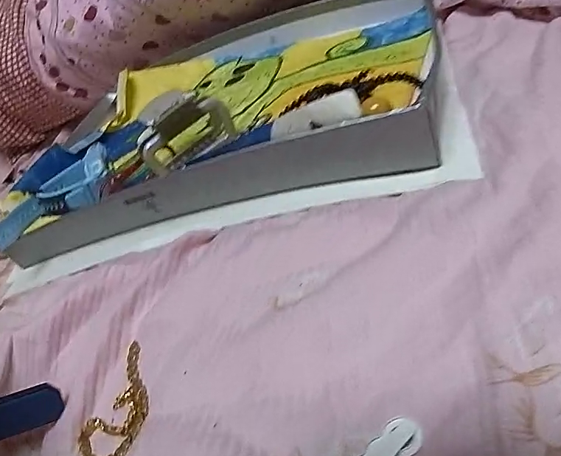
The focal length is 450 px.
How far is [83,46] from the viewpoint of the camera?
0.47 meters

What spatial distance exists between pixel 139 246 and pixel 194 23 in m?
0.29

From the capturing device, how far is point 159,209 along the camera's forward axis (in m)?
0.27

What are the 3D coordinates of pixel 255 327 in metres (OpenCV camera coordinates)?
(-0.010, 0.040, 0.179)

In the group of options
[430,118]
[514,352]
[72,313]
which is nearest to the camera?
[514,352]

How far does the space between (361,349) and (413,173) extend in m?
0.10

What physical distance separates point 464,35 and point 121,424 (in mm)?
353

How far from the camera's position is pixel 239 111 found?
348 millimetres

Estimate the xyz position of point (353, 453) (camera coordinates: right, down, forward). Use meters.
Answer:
(0.021, 0.066, 0.121)

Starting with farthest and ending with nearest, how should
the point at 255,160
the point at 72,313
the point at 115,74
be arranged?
1. the point at 115,74
2. the point at 72,313
3. the point at 255,160

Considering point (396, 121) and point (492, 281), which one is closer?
point (492, 281)

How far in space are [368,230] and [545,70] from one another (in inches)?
6.65

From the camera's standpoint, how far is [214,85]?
426 millimetres

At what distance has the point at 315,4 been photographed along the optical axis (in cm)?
39.5

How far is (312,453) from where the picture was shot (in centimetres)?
12.7

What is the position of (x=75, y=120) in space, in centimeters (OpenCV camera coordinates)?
(-29.7, -17.2, 60.4)

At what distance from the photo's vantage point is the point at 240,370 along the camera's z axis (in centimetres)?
16.7

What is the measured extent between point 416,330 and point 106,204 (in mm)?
206

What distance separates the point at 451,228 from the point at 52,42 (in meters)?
0.52

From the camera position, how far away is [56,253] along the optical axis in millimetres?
325

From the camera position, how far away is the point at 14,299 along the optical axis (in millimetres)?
319

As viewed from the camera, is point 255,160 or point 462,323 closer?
point 462,323

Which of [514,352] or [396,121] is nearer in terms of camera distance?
[514,352]
